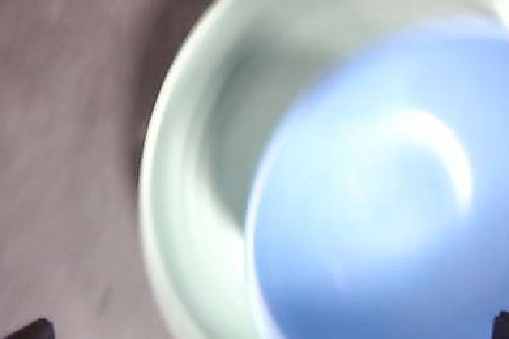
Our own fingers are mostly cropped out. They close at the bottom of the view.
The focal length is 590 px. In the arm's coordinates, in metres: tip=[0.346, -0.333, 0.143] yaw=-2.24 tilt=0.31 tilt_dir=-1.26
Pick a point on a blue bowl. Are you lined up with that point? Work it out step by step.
Blue bowl: at (450, 183)
Going straight down, the gripper lands at: (243, 264)
Offset right in the picture ≈ 0.090 m
Offset up in the picture ≈ 0.020 m
Picture right, in the arm's axes = (cos(yaw), sin(yaw)) = (cos(-2.24), sin(-2.24)) = (-0.620, -0.784)
Picture up, in the arm's axes = (-sin(yaw), cos(yaw)) = (0.784, -0.620)
Move = offset right × picture right + offset up × picture up = 0.090 × (-0.620, -0.784) + 0.020 × (0.784, -0.620) = (-0.040, -0.083) m
Goal = tip + move = (0.346, -0.333) + (-0.040, -0.083) = (0.306, -0.416) m
Distance to move = √((-0.040)² + (-0.083)²) = 0.092 m
Lined up (within 0.02 m)? 0.092 ≥ 0.02, so no
